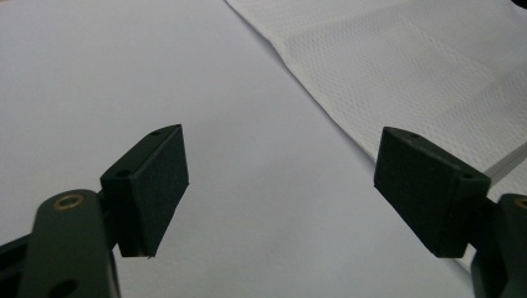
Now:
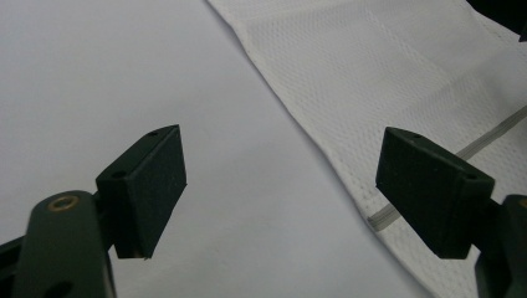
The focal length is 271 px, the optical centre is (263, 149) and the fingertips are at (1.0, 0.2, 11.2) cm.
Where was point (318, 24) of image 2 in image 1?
[352, 32]
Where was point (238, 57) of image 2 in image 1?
[277, 69]
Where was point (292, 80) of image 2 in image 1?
[331, 87]
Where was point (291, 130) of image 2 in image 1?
[334, 136]
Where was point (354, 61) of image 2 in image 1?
[392, 65]
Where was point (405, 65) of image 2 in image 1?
[445, 65]
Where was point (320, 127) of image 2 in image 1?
[362, 130]
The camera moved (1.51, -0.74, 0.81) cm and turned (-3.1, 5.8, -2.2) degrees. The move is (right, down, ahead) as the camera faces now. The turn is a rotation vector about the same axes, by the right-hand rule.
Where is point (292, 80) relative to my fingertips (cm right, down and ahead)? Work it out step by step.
Same point in image 1: (331, 87)
Lens distortion: small
Without the rotation = (331, 87) rotated by (3.1, -5.8, 2.2) degrees = (306, 75)
Shift in x = 306 − 292 = 14 px
Pixels from centre = 306 − 263 = 43 px
Depth = (focal length × move right − pixels from centre × move ahead) ÷ shift = (271 × 1.51 − 43 × 0.81) ÷ 14 = (409.21 − 34.83) ÷ 14 = 374.38 ÷ 14 = 26.7 cm
Right of the camera = (x − centre x) × depth ÷ focal length = (292 − 263) × 26.7 ÷ 271 = 2.9 cm
Down from the camera = (y − centre y) × depth ÷ focal length = (80 − 149) × 26.7 ÷ 271 = -6.8 cm
From the fingertips = (right, down, depth) − fingertips = (2.9, -6.8, 26.7) − (1.0, 0.2, 11.2) = (1.9, -7.0, 15.5) cm
If I closed now, would that point be between the fingertips? no
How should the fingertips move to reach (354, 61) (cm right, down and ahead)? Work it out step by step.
Same point in image 1: (392, 65)
Lens distortion: small
Without the rotation = (392, 65) rotated by (3.1, -5.8, 2.2) degrees = (365, 57)
Shift in x = 365 − 354 = 11 px
Pixels from centre = 365 − 263 = 102 px
Depth = (focal length × move right − pixels from centre × move ahead) ÷ shift = (271 × 1.51 − 102 × 0.81) ÷ 11 = (409.21 − 82.62) ÷ 11 = 326.59 ÷ 11 = 29.7 cm
Right of the camera = (x − centre x) × depth ÷ focal length = (354 − 263) × 29.7 ÷ 271 = 10.0 cm
Down from the camera = (y − centre y) × depth ÷ focal length = (61 − 149) × 29.7 ÷ 271 = -9.6 cm
From the fingertips = (right, down, depth) − fingertips = (10.0, -9.6, 29.7) − (1.0, 0.2, 11.2) = (9.0, -9.8, 18.5) cm
If I closed now, would that point be between the fingertips? no
